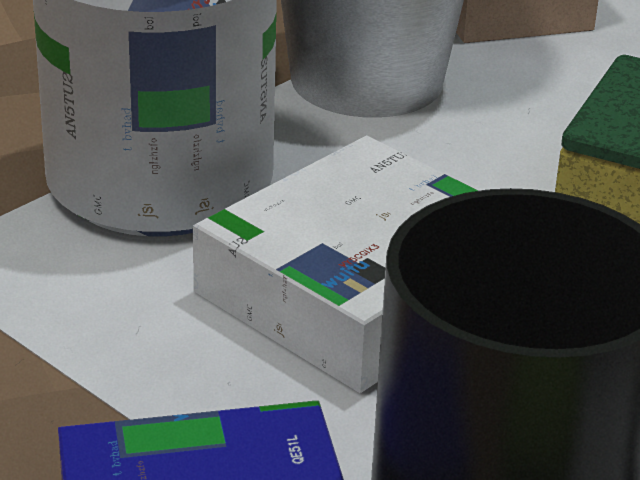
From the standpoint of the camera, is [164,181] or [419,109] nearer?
[164,181]

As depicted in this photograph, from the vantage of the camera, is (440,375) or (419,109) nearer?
(440,375)

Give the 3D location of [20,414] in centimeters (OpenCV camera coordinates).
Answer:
(-9.0, 5.3, 49.2)

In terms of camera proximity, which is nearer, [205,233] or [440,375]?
[440,375]

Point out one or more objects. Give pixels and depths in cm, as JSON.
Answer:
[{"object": "box", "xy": [318, 254], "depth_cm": 51.8}]

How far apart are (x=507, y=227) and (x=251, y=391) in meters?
0.110

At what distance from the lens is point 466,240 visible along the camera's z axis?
436mm

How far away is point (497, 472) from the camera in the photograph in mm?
394

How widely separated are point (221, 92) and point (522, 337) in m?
0.146

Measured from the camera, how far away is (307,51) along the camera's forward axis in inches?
25.23

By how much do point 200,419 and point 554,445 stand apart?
0.350 feet

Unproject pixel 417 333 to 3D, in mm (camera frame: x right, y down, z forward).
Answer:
(23, 22, 388)

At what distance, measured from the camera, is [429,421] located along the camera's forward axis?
397 mm

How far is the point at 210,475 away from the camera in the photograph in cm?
42.9

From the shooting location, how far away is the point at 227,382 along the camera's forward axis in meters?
0.507

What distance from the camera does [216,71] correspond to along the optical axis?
1.765 ft

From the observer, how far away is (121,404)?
0.497 meters

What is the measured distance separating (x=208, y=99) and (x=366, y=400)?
4.56 inches
